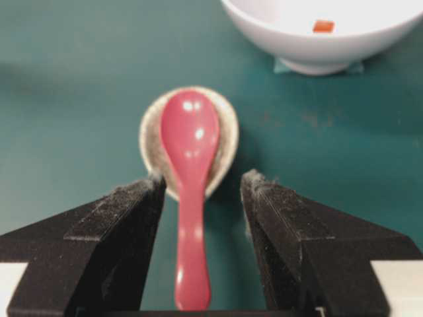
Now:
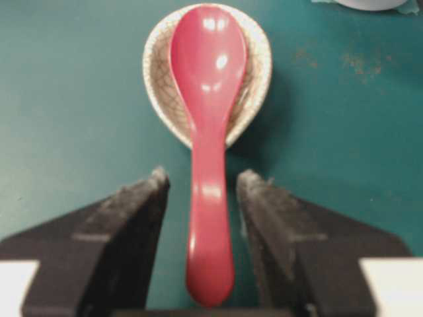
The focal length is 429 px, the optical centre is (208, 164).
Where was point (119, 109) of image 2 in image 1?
[126, 176]
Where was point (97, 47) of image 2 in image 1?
[106, 128]
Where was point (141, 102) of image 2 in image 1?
[142, 168]
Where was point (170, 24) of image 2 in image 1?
[159, 107]
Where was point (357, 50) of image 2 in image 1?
[312, 108]
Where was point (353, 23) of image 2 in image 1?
[309, 86]
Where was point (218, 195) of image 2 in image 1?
[198, 236]
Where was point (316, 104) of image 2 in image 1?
[281, 155]
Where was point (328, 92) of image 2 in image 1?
[289, 144]
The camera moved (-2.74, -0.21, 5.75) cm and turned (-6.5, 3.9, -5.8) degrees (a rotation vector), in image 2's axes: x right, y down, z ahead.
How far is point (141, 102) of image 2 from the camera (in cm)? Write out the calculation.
In image 1: (142, 168)
Lens distortion: small
Corrected for the turn = (142, 168) rotated by (6.5, -3.9, 5.8) degrees = (114, 111)
Parallax in x = 114 - 141 = -27 px
Pixels from centre = 114 - 208 = -94 px
Depth = (focal length × move right - pixels from centre × move ahead) / parallax = (429 × (-2.74) - (-94) × 5.75) / (-27) = (-1175.46 - (-540.5)) / (-27) = -634.96 / (-27) = 23.5 cm
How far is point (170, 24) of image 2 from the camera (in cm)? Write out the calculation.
In image 1: (159, 107)
Lens distortion: small
Corrected for the turn = (159, 107) rotated by (6.5, -3.9, 5.8) degrees = (136, 49)
Parallax in x = 136 - 170 = -34 px
Pixels from centre = 136 - 208 = -72 px
Depth = (focal length × move right - pixels from centre × move ahead) / parallax = (429 × (-2.74) - (-72) × 5.75) / (-34) = (-1175.46 - (-414)) / (-34) = -761.46 / (-34) = 22.4 cm
